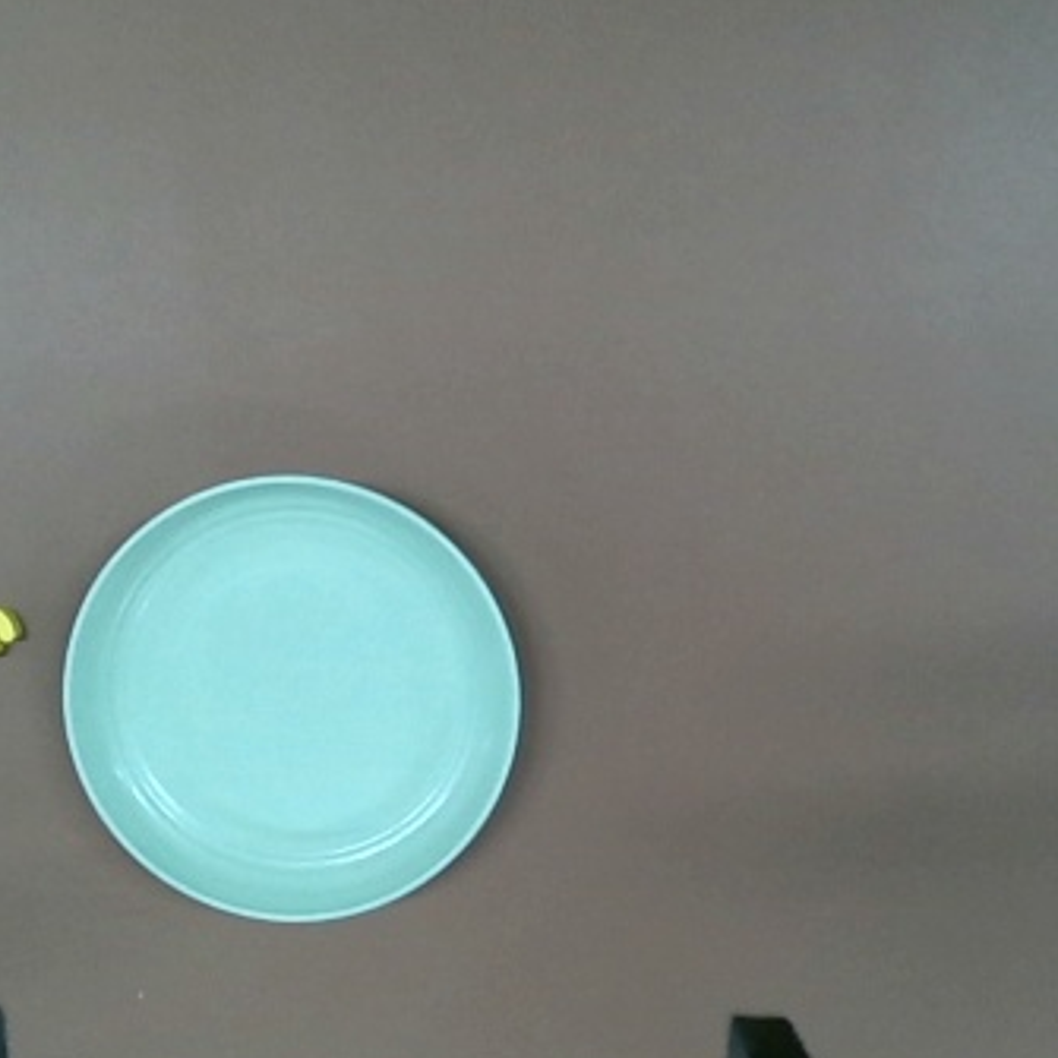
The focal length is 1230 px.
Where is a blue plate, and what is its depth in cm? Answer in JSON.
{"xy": [295, 690], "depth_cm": 55.2}
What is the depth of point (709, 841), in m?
0.56
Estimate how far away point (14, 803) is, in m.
0.57
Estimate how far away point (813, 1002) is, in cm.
57.5
